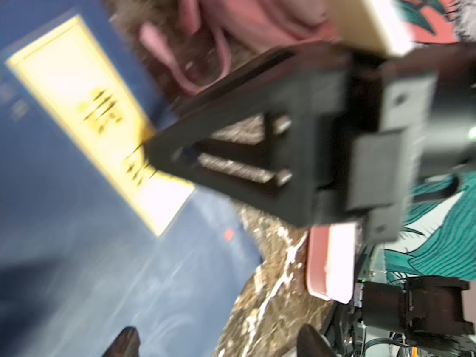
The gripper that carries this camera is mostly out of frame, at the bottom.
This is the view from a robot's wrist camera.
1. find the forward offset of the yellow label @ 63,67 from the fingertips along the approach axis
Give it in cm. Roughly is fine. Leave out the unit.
6
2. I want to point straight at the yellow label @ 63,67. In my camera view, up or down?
up
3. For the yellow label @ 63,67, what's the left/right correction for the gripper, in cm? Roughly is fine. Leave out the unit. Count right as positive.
-6
